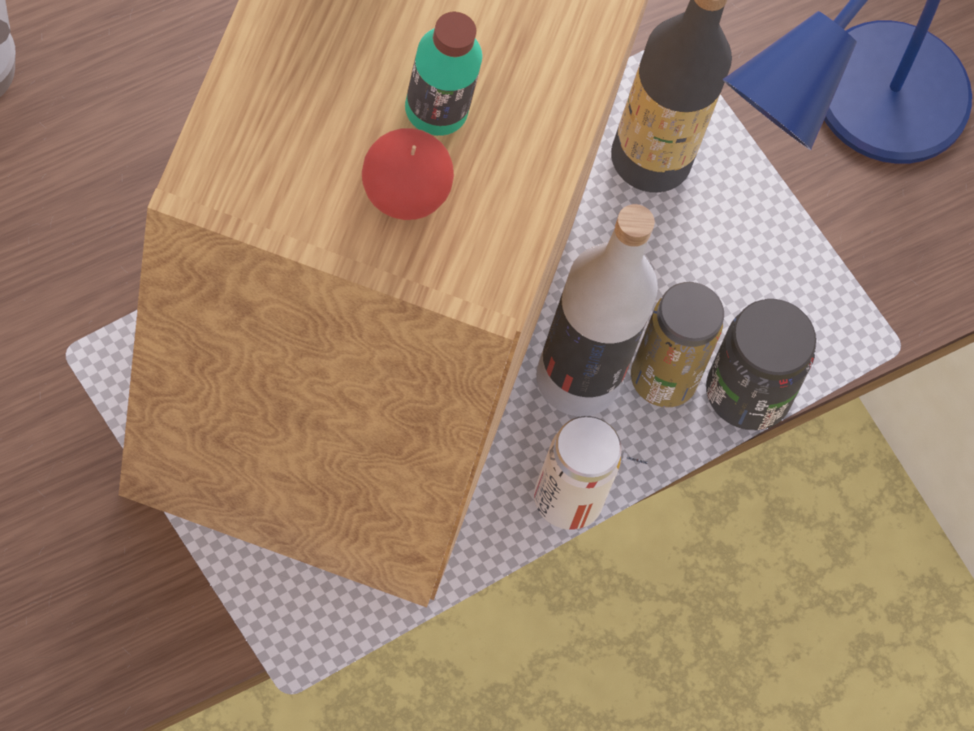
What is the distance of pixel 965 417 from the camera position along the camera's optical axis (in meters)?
4.005

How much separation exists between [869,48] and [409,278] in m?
0.881

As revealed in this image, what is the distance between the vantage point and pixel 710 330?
3.031 meters

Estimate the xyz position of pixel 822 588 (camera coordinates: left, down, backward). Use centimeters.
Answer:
(-38.9, 25.8, -412.9)

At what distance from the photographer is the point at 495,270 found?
8.483ft

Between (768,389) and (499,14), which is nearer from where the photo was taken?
(499,14)

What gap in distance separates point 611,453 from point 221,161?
0.547 m

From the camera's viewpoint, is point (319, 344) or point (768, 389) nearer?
point (319, 344)

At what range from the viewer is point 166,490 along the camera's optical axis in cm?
300.3

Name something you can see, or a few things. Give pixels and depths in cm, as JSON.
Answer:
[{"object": "jar", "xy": [578, 473], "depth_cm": 298.3}]

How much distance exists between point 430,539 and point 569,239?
0.409 meters

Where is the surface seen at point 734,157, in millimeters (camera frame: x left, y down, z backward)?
(-228, -190, -3267)

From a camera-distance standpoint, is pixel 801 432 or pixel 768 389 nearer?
pixel 768 389

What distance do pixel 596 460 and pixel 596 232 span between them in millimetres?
301

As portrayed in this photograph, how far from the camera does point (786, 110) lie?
2.812 metres

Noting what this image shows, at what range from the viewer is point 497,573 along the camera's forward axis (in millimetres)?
3061

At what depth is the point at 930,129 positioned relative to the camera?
328.7cm

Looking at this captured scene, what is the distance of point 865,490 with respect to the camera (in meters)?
4.190
